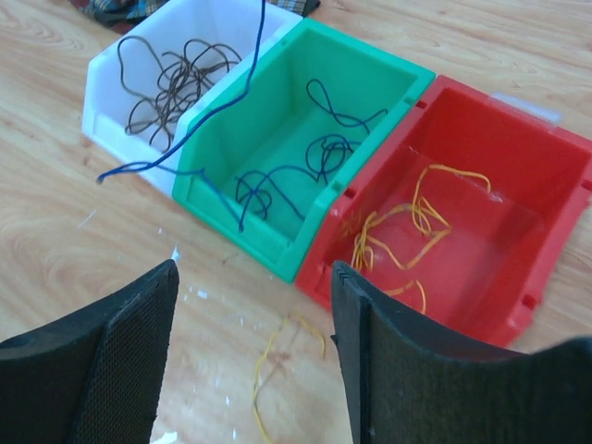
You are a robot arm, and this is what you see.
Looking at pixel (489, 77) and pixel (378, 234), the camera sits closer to pixel (378, 234).
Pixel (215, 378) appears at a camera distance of 0.276 meters.
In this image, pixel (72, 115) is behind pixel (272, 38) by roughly 0.080 meters.
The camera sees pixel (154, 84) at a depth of 0.363 meters.
